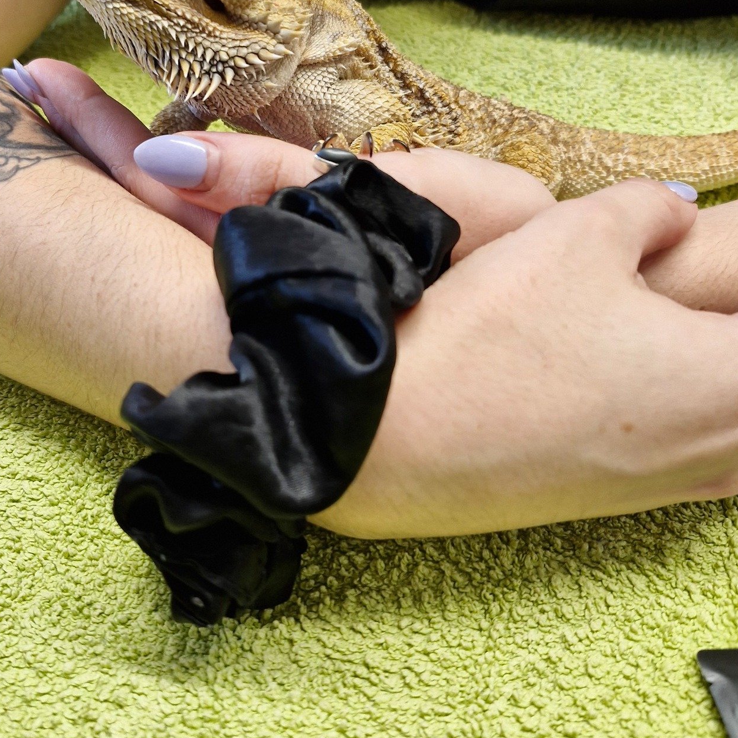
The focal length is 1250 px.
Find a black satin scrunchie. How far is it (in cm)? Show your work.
Location: (281, 386)
Endpoints: (173, 612), (382, 174)
Apparent size = sqrt((382 - 173)^2 + (612 - 174)^2) = 485 px
True size: about 10.5 cm
Depth = focal length * true size / apparent size = 1250 * 10.5 / 485 = 27.1 cm
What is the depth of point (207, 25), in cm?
33.9
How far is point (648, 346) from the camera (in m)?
0.287
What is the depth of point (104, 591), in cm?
29.9
